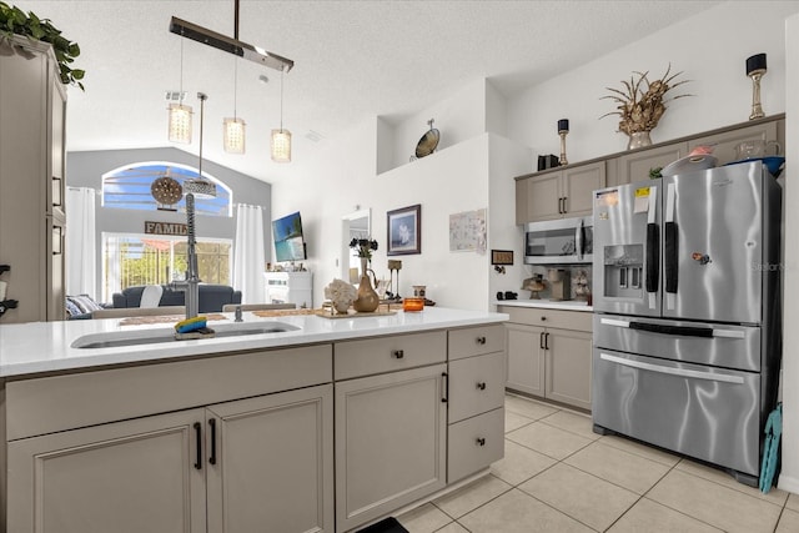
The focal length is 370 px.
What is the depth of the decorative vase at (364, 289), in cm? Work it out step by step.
Opposite edges: (367, 258), (358, 312)
Actual span: about 29.9 cm
Span in pixels = sqrt((367 - 358)^2 + (312 - 258)^2) = 55 px
Depth = focal length * actual span / span in pixels = 370 * 29.9 / 55 = 201.1 cm
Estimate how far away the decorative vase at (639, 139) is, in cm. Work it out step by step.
Opposite edges: (628, 141), (651, 141)
Actual span: about 19.4 cm
Span in pixels = 651 - 628 = 23 px
Depth = focal length * actual span / span in pixels = 370 * 19.4 / 23 = 312.1 cm
